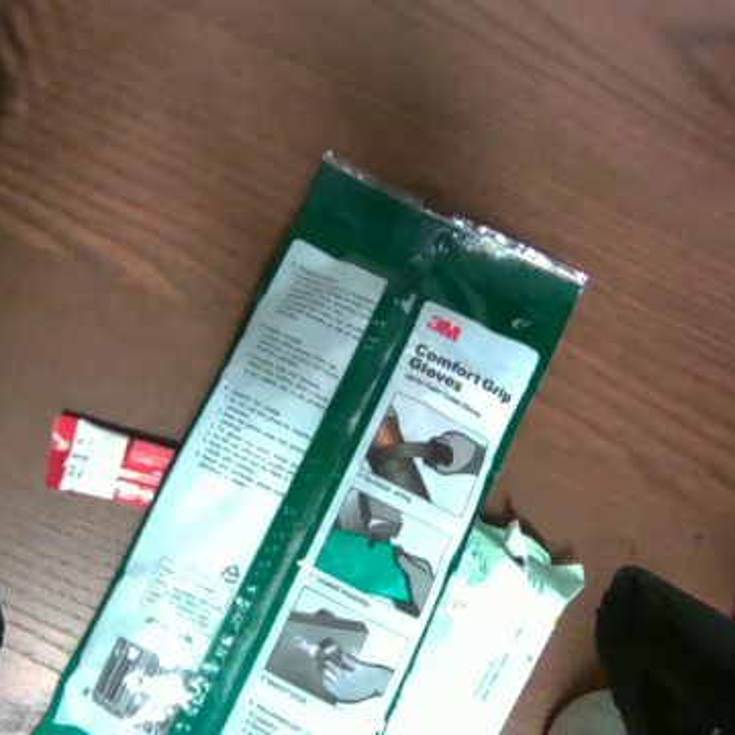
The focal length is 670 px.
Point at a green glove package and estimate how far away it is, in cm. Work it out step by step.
Location: (256, 635)
Opposite edges: (187, 441), (450, 573)
Size in pixels = √((450 − 187)² + (573 − 441)²) = 294 px
Actual size ≈ 12.9 cm
Distance = focal length × actual size ÷ size in pixels = 670 × 12.9 ÷ 294 = 29.4 cm
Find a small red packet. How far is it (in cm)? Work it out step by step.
Location: (111, 460)
Opposite edges: (50, 448), (164, 472)
Size in pixels = √((164 − 50)² + (472 − 448)²) = 116 px
Actual size ≈ 5.3 cm
Distance = focal length × actual size ÷ size in pixels = 670 × 5.3 ÷ 116 = 30.6 cm
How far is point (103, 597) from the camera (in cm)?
30.1
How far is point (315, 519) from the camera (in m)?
0.29
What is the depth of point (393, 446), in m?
0.30
